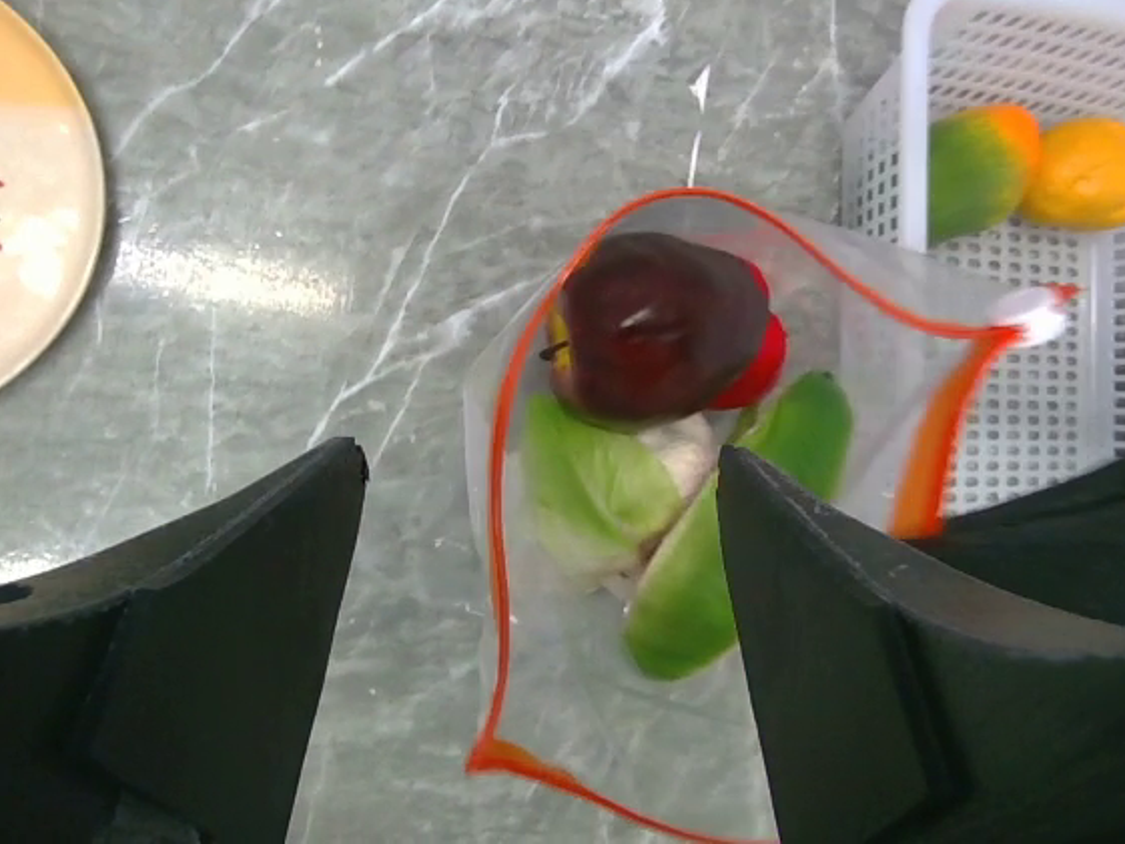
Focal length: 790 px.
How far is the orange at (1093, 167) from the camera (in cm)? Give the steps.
True size ≈ 6.3 cm
Edges: (1093, 117), (1093, 229)
Size in the image = 229 - 117 = 112 px
Distance = focal length · true size / size in the image = 790 · 6.3 / 112 = 44.4 cm
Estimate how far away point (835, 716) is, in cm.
8.6
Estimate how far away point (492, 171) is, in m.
0.396
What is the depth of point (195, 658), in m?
0.086
